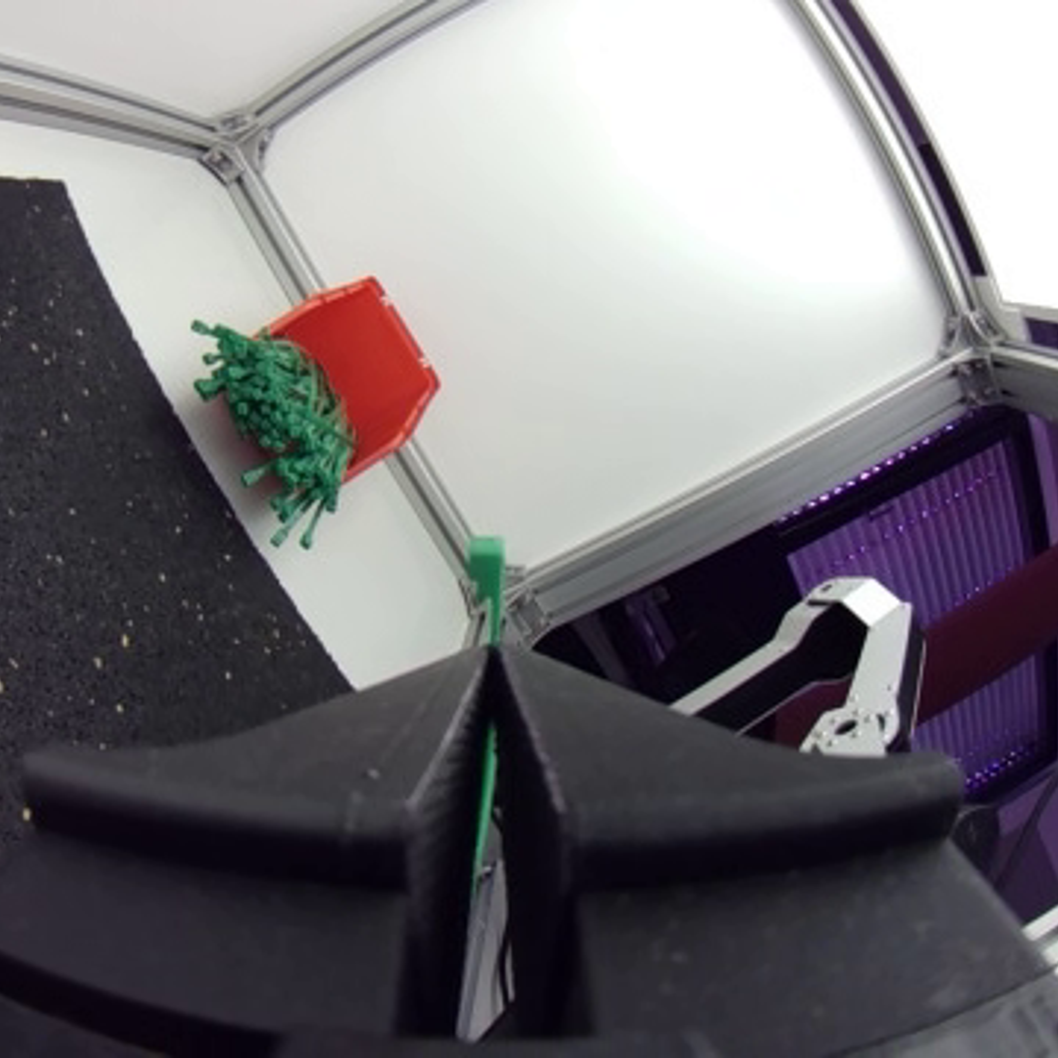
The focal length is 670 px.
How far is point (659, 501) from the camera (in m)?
0.841
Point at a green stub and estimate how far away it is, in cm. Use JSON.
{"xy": [265, 380], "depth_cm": 43.2}
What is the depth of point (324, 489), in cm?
47.0
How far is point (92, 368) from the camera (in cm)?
38.8
